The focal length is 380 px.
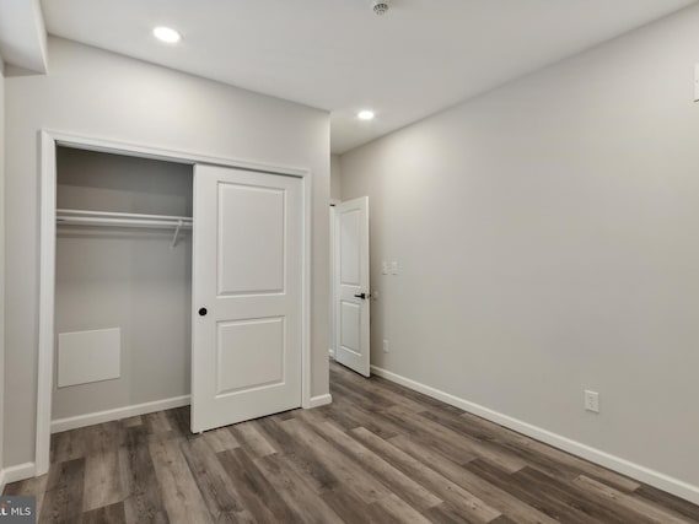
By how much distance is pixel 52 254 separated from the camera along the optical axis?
2.28 meters

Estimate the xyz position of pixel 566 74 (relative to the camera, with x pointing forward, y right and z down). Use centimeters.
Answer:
(262, 149, -129)

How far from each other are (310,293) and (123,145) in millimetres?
1784

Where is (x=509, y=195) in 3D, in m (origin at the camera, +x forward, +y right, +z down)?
(2.99, 1.26, -0.52)

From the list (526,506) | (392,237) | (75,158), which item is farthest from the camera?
(392,237)

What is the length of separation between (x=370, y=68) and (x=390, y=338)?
8.74ft

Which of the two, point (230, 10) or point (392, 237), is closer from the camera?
point (230, 10)

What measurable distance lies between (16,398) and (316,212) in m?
2.39

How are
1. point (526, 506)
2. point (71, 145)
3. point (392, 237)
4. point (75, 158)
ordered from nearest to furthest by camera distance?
point (526, 506)
point (71, 145)
point (75, 158)
point (392, 237)

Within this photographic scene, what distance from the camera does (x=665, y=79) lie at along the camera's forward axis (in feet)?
7.14

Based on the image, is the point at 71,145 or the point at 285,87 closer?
the point at 71,145

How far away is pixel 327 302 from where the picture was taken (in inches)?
135

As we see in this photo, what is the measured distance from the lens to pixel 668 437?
7.12 feet

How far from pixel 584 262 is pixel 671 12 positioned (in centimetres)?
147

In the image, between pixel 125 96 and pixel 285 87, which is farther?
pixel 285 87

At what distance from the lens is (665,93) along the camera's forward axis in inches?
85.8

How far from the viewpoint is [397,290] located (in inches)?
159

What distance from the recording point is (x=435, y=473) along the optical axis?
7.57 ft

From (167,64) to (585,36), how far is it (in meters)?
2.78

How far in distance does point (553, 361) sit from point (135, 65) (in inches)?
141

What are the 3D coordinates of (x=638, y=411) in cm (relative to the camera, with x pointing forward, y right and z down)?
(229, 173, 90)

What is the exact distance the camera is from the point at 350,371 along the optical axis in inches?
176

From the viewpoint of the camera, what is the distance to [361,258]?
4229 mm
